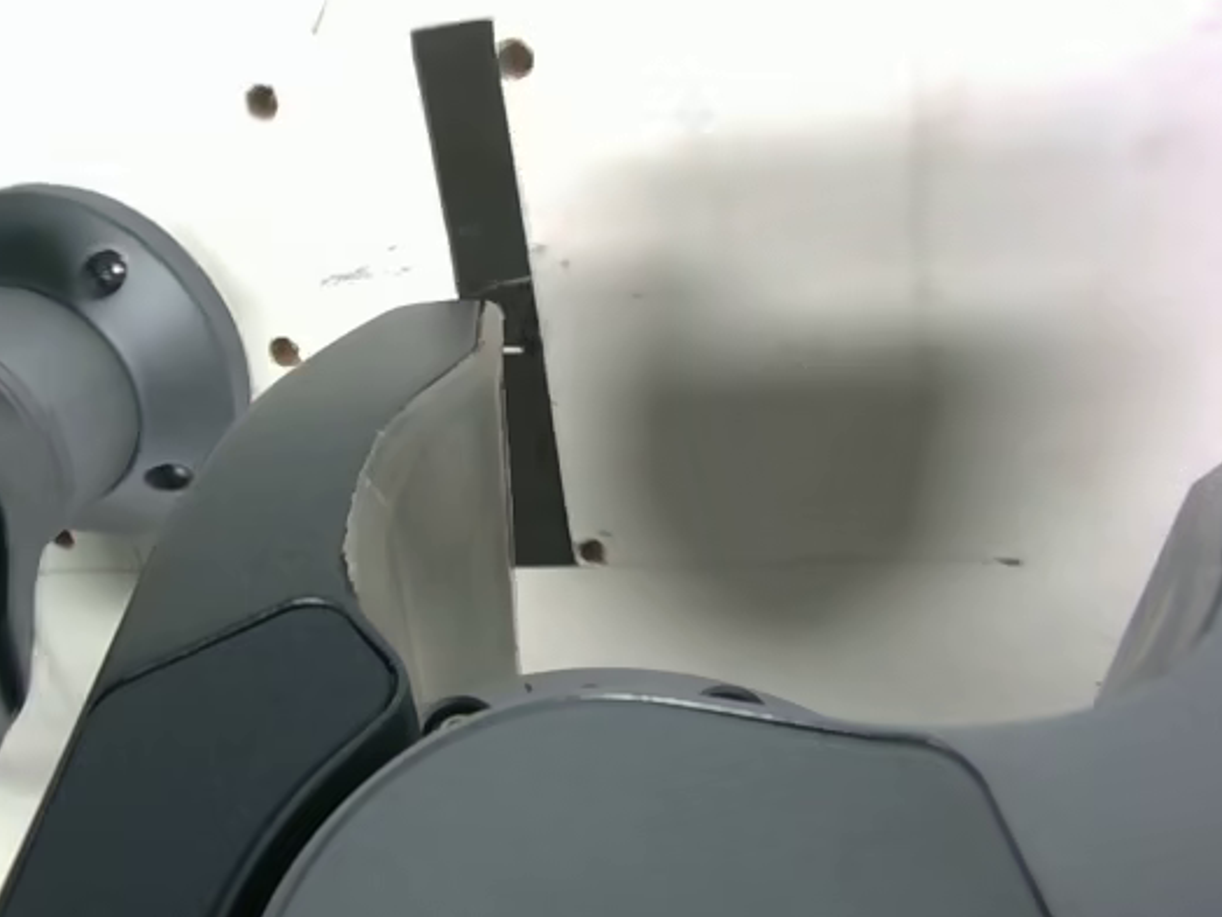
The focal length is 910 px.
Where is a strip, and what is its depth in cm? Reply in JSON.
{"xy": [495, 281], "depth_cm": 23.3}
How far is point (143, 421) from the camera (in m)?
0.247
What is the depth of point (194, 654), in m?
0.071
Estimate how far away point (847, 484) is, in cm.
23.9
